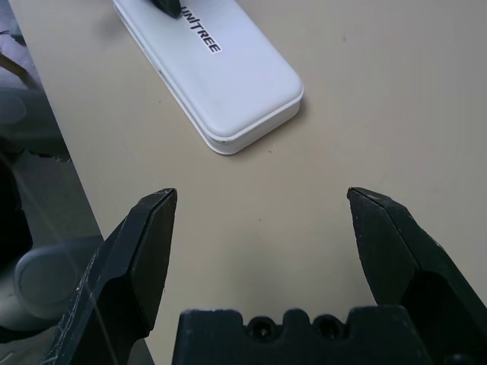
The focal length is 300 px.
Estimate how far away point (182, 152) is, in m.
0.240
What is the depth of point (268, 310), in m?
0.207
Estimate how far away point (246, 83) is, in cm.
22.9
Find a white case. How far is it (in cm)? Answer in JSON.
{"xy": [237, 89], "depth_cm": 22.7}
